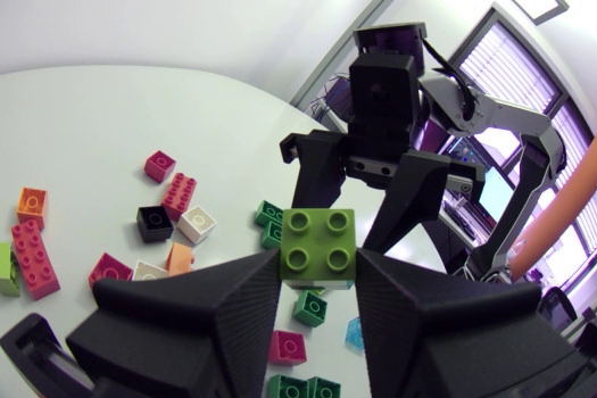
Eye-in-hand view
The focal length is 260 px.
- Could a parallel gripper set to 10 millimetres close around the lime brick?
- no
